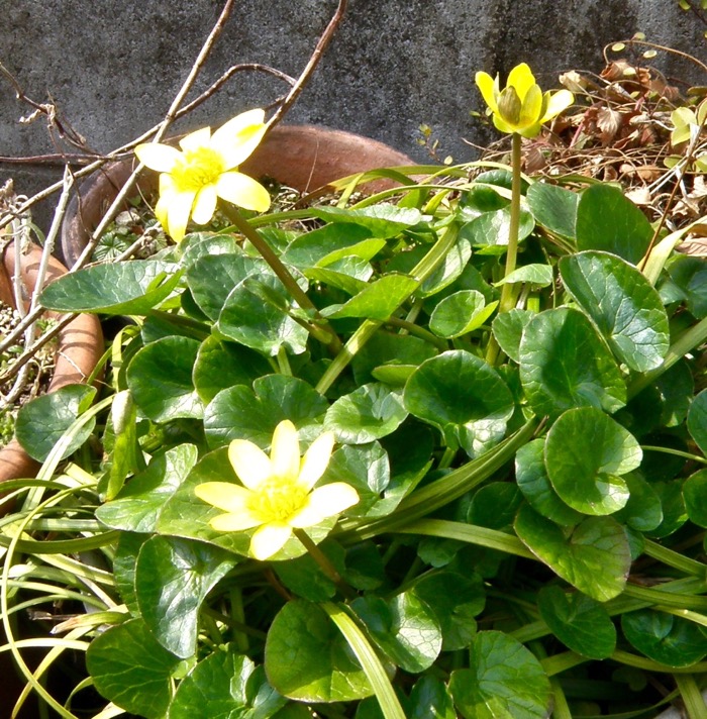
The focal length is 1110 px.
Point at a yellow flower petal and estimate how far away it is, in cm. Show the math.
Location: (324, 504)
Edge pixels: (290, 524), (352, 488)
Size in pixels = √((352 - 290)² + (524 - 488)²) = 72 px
Real size ≈ 2.3 cm
Depth = focal length × real size / size in pixels = 1110 × 2.3 / 72 = 35.5 cm
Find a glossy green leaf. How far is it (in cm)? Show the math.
Location: (113, 288)
Edge pixels: (39, 298), (179, 279)
Size in pixels = √((179 - 39)² + (298 - 279)²) = 141 px
Real size ≈ 5.8 cm
Depth = focal length × real size / size in pixels = 1110 × 5.8 / 141 = 45.7 cm
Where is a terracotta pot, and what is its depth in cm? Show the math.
Location: (271, 159)
Edge pixels: (68, 210), (401, 152)
Size in pixels = √((401 - 68)² + (210 - 152)²) = 338 px
Real size ≈ 21.0 cm
Depth = focal length × real size / size in pixels = 1110 × 21.0 / 338 = 69.0 cm
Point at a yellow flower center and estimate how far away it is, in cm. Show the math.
Location: (278, 500)
Edge pixels: (250, 508), (307, 491)
Size in pixels = √((307 - 250)² + (508 - 491)²) = 59 px
Real size ≈ 1.9 cm
Depth = focal length × real size / size in pixels = 1110 × 1.9 / 59 = 35.7 cm
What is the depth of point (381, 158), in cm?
67.6
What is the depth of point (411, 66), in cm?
83.0
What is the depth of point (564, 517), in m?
0.389
